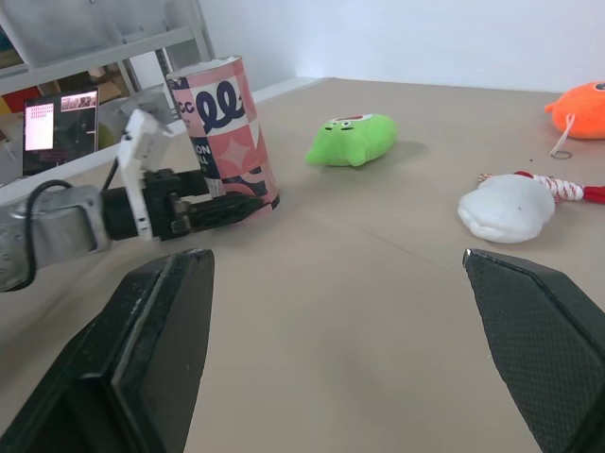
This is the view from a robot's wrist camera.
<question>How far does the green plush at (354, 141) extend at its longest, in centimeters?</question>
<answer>Around 10.0 cm long.</answer>
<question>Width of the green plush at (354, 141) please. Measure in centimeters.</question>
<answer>5.6 cm</answer>
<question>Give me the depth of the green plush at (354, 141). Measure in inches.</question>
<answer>Roughly 16.8 in from the viewpoint.</answer>
